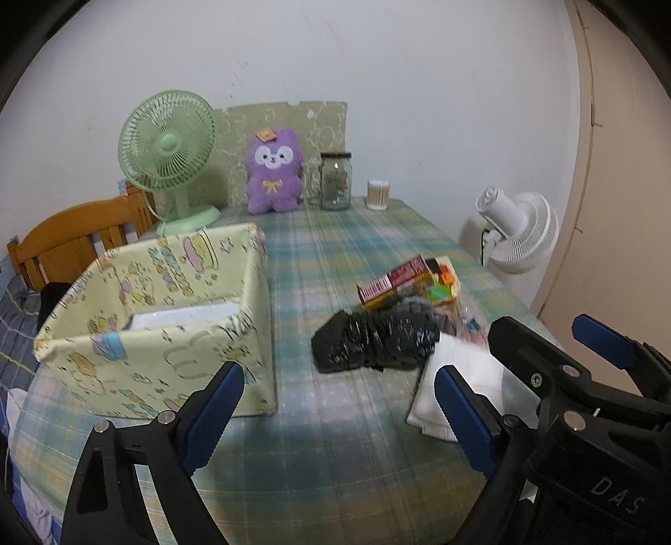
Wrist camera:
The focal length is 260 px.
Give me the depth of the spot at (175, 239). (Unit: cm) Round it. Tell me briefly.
The camera is separated from the spot at (175, 239) by 23 centimetres.
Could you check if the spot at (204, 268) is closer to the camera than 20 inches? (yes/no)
yes
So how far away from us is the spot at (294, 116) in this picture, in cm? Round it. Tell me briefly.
Looking through the camera, the spot at (294, 116) is about 54 centimetres away.
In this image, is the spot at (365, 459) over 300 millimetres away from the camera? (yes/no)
no
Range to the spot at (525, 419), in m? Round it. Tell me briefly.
The spot at (525, 419) has a depth from the camera of 0.16 metres.
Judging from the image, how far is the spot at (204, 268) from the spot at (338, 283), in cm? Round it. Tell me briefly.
From the spot at (204, 268) to the spot at (338, 283) it is 17 centimetres.
